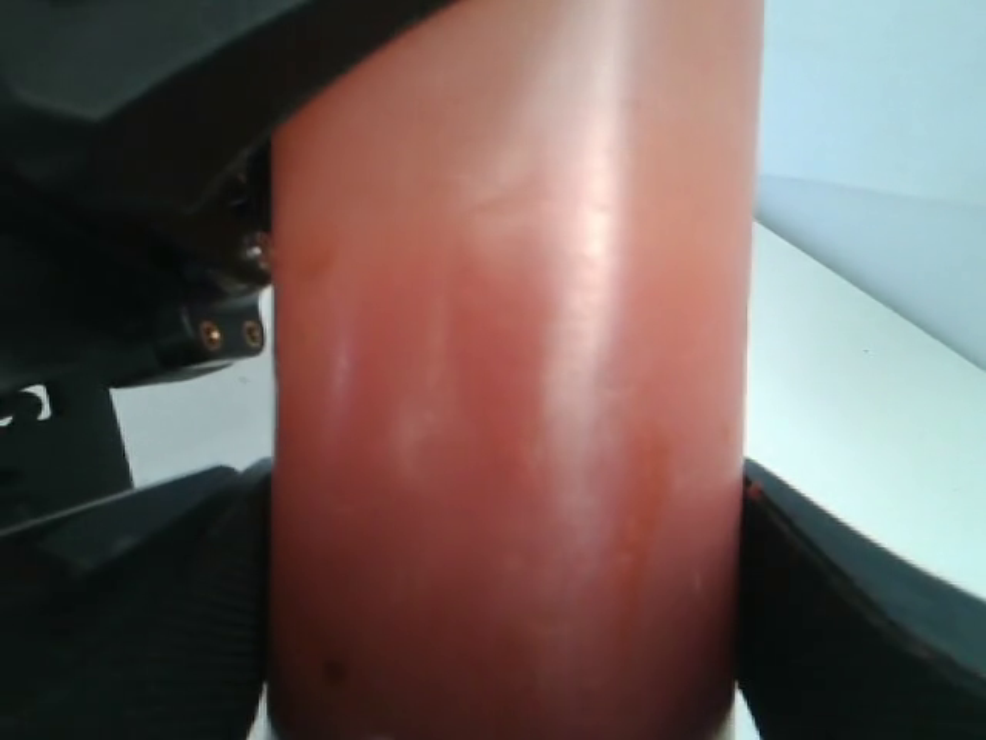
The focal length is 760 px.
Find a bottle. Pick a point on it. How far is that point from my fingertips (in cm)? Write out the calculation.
Where the fingertips would meet: at (503, 551), depth ≈ 12.0 cm
Bottle: at (515, 199), depth ≈ 8.4 cm
Ahead = object depth − fingertip depth = 8.4 − 12.0 = -3.6 cm
Right of the fingertips ≈ 0.1 cm
Down from the fingertips ≈ -4.9 cm
Total distance = √(ahead² + right² + down²) = √((-3.6)² + 0.1² + (-4.9)²) = 6.1 cm
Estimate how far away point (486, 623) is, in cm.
8.5
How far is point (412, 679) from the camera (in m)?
0.09
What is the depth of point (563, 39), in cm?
8.4
